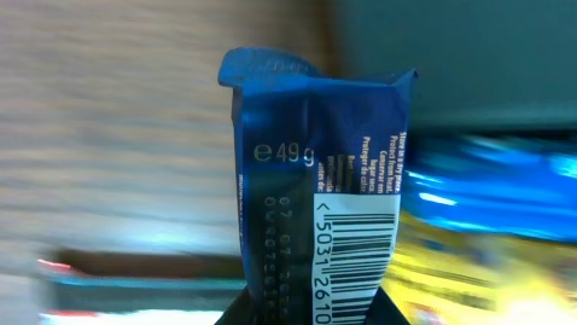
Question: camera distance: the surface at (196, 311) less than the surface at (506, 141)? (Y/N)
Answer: N

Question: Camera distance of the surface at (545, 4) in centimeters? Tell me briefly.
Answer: I'd say 14.0 cm.

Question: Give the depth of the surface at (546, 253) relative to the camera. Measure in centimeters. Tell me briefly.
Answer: Roughly 13.8 cm.

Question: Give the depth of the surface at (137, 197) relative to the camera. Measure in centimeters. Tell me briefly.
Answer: The depth is 19.6 cm.

